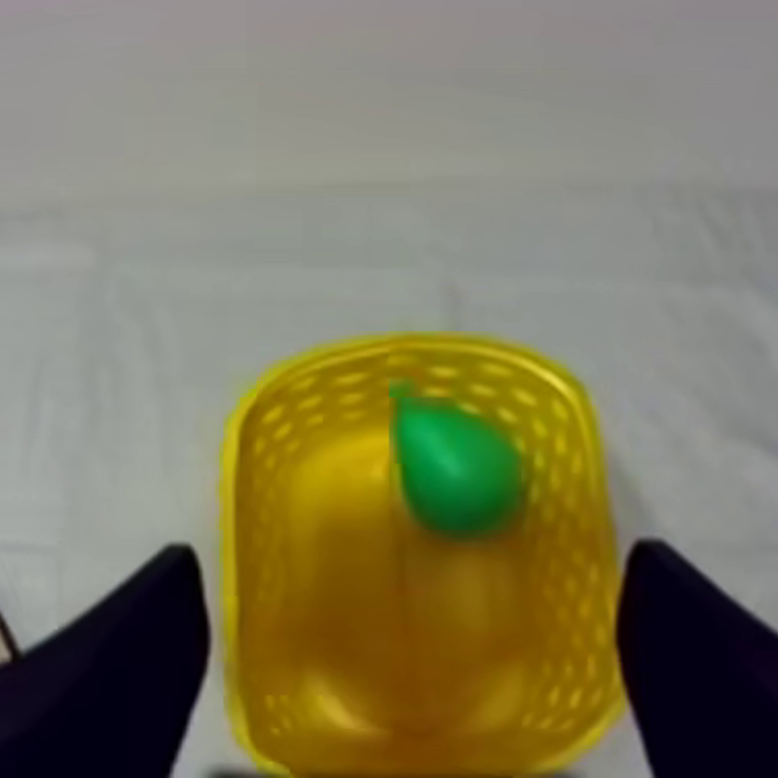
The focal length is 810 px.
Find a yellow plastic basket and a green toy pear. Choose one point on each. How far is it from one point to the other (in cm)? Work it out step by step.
Yellow plastic basket: at (425, 663), depth ~ 42.7 cm
Green toy pear: at (458, 458), depth ~ 40.8 cm
Offset across the image ~ 11.7 cm
Depth offset = 42.7 - 40.8 = 1.9 cm
Total distance = sqrt(offset across the image**2 + depth offset**2) = sqrt(11.7**2 + 1.9**2) = 11.9 cm
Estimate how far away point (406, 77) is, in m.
0.48
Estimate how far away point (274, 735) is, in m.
0.34
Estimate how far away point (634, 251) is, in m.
0.56
